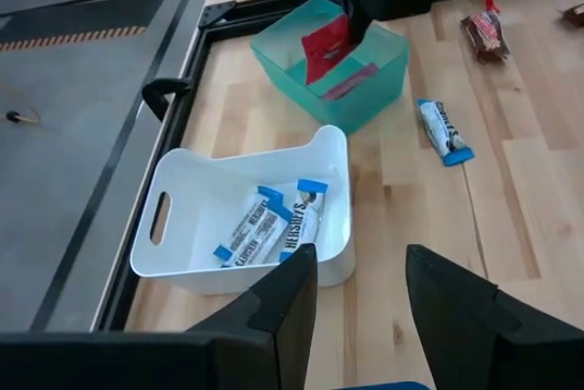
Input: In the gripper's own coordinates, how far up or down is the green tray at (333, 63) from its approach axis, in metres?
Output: Shift 0.062m up.
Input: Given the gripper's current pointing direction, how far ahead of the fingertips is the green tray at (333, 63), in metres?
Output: 0.363m along the approach axis.
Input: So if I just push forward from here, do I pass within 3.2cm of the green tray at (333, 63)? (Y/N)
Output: N
